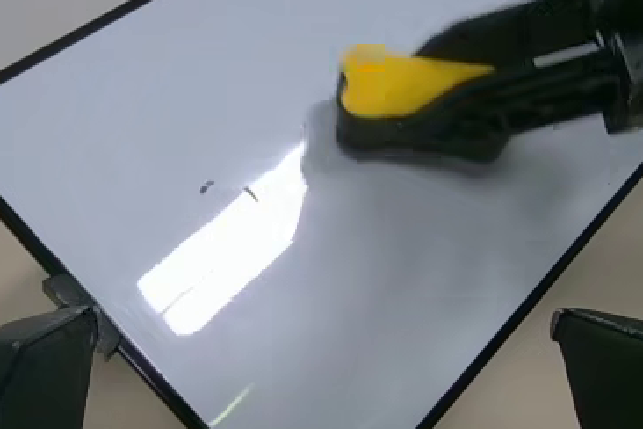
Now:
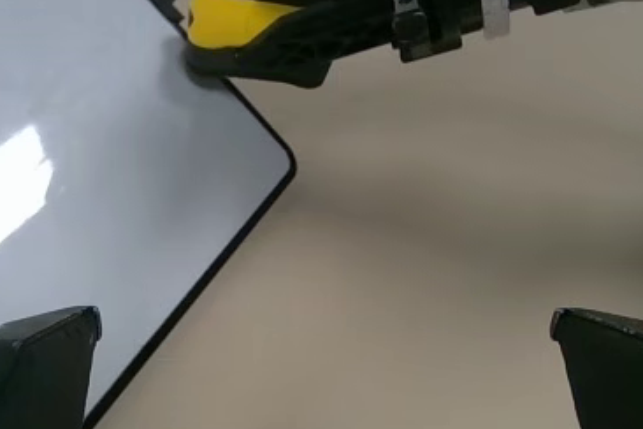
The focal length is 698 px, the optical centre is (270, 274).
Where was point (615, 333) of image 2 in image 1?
on the gripper
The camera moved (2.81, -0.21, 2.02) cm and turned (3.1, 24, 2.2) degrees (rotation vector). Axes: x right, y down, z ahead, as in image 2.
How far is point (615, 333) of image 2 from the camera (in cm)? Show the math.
Same point in image 1: it moves with the camera, so can't triangulate
Estimated depth ~ 8.7 cm
